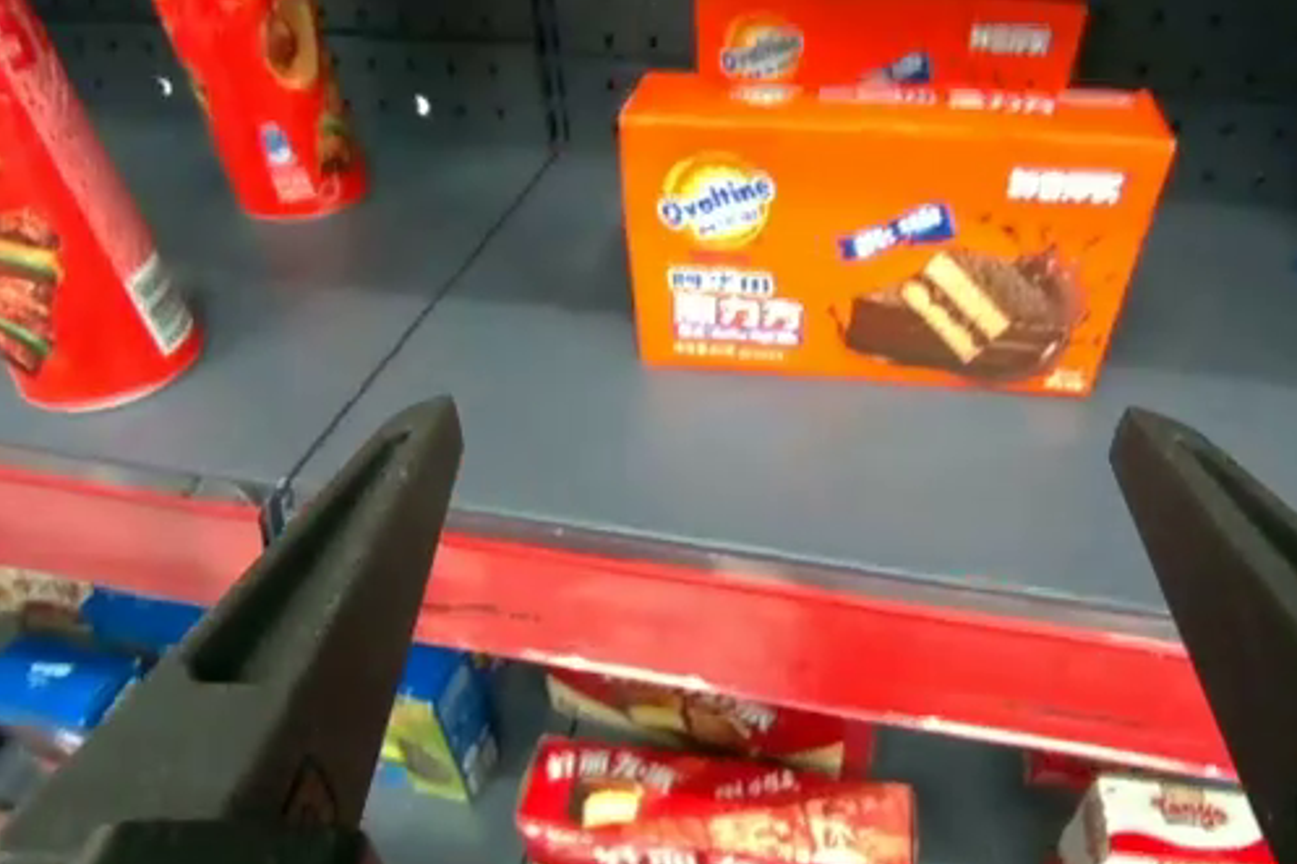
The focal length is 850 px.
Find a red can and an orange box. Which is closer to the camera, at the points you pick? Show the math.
Red can: pixel (246, 37), depth ~ 38.7 cm
Orange box: pixel (883, 231), depth ~ 31.0 cm
Compare the depths: 31.0 < 38.7
Closer: orange box
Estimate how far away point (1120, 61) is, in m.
0.433
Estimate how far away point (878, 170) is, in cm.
29.4
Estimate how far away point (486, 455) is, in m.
0.309
